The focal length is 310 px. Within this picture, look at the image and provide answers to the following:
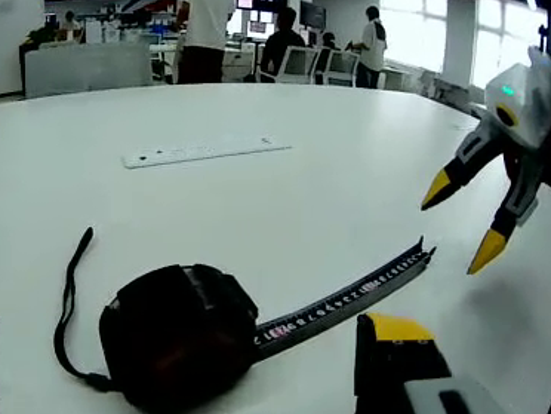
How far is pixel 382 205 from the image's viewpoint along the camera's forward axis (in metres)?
0.422

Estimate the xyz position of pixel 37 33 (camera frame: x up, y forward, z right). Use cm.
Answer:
(187.2, 219.7, -243.9)

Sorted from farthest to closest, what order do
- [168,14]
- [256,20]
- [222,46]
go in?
[168,14], [256,20], [222,46]

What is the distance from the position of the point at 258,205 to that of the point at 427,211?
0.849ft

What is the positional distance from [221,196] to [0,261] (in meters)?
0.261

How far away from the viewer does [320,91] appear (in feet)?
3.876

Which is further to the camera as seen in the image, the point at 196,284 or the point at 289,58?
the point at 289,58

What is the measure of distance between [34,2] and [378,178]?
5480 millimetres

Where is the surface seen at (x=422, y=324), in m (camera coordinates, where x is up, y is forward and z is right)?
(-0.105, 0.245, 0.140)

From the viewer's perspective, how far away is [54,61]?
0.726m

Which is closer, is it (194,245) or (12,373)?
(12,373)

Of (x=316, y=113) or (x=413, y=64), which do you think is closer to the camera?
(x=316, y=113)

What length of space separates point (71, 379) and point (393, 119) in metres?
1.027

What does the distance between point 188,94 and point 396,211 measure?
698 millimetres

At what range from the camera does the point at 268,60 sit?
9.274 ft

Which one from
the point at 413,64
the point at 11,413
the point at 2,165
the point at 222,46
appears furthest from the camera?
the point at 413,64

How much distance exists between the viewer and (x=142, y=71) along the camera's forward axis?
92.1cm

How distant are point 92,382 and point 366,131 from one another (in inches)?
29.96

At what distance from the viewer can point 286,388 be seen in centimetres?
18.2

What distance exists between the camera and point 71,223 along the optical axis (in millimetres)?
271

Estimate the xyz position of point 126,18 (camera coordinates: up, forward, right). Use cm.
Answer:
(344.5, 439.7, -252.8)

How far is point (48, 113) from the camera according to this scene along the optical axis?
0.580 m

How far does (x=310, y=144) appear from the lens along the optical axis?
59.0 centimetres
